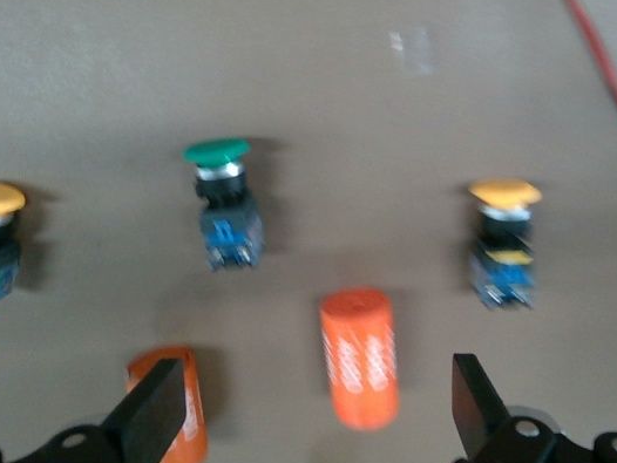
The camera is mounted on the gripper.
Input: After a 90-degree clockwise rotation of the image, is the green button at 224,202 positioned below or above the yellow button at 504,244?
a: above b: below
Output: a
Input: Poking the yellow button at 504,244 so it drifts toward the green button at 224,202: right or left side, as the camera sees it?
a: left b: right
Output: b
